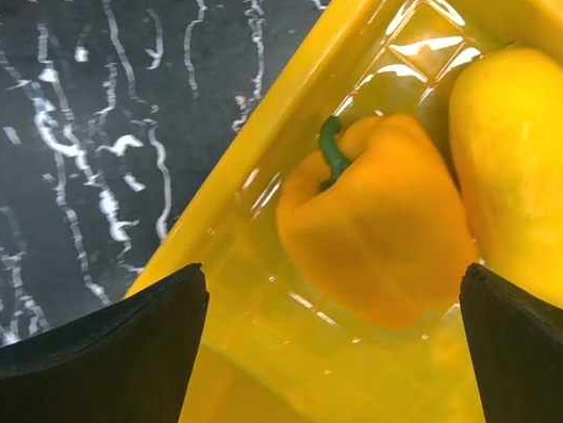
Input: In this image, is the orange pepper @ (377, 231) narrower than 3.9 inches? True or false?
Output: True.
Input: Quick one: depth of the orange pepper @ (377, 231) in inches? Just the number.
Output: 6.5
